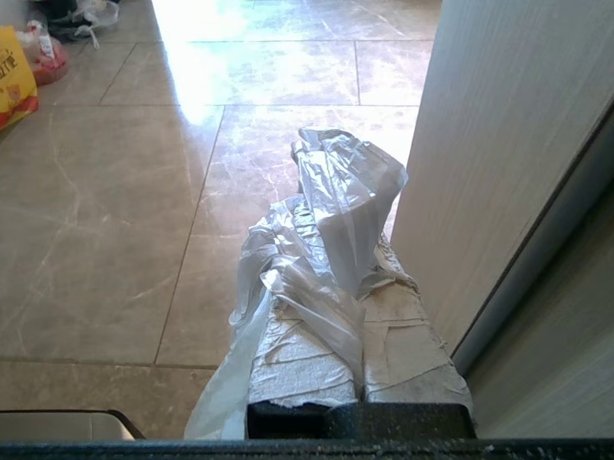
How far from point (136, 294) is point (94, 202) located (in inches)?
12.54

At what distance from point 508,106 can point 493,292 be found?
7.8cm

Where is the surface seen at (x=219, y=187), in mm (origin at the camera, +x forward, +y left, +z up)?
(1037, 223, 107)

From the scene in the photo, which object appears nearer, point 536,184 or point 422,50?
point 536,184

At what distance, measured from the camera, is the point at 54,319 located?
80.4 cm

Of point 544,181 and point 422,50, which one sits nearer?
point 544,181

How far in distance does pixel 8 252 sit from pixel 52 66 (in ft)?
2.444

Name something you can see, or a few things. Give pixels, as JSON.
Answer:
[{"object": "trash bag", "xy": [348, 172]}]

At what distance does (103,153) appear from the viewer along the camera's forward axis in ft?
3.707

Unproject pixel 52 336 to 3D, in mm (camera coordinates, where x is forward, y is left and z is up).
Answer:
(779, 491, -205)

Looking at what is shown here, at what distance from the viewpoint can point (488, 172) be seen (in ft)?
0.606

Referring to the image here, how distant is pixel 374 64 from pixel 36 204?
1.106 metres

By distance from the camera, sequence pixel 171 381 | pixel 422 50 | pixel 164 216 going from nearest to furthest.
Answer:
pixel 171 381 → pixel 164 216 → pixel 422 50

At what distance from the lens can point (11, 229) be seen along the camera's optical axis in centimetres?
95.6

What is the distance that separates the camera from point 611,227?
0.121 meters

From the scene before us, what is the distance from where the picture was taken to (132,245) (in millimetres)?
921

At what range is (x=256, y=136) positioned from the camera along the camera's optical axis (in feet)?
3.830

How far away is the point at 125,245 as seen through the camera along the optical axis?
921 millimetres
